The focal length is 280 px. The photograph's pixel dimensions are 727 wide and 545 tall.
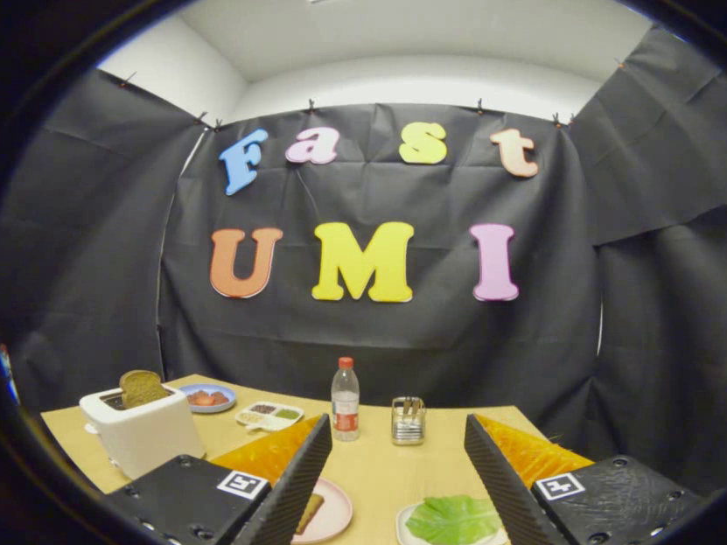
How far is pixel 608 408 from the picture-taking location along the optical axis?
540mm

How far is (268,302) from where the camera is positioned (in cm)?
97.5

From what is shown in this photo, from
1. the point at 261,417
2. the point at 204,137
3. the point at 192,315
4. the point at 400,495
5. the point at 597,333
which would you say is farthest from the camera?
the point at 204,137

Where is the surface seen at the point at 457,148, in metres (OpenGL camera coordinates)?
(0.356, 0.588, -0.993)

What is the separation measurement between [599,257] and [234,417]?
4.339 feet

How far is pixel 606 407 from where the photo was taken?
55.2cm

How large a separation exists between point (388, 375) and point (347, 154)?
969 millimetres

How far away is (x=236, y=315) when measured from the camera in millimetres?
976

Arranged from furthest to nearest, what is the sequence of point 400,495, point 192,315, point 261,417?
1. point 192,315
2. point 261,417
3. point 400,495

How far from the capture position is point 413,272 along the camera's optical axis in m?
0.94

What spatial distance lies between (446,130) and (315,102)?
0.71 meters

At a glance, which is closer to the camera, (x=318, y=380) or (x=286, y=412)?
(x=286, y=412)

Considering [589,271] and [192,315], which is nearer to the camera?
[589,271]

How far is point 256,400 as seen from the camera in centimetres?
75.1

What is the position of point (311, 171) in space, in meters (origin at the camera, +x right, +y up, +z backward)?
(-0.223, 0.464, -1.051)

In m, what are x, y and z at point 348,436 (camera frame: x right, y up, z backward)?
(-0.050, -0.414, -0.524)

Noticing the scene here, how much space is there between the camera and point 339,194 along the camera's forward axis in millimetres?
1018

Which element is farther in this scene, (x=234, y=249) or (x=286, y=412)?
(x=234, y=249)

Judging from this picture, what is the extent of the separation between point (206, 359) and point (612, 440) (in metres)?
1.53

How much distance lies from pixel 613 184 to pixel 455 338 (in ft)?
2.87

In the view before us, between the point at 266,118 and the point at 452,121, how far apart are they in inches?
35.81

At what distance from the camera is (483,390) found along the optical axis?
0.82 metres

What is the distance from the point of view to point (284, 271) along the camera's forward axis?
993 millimetres
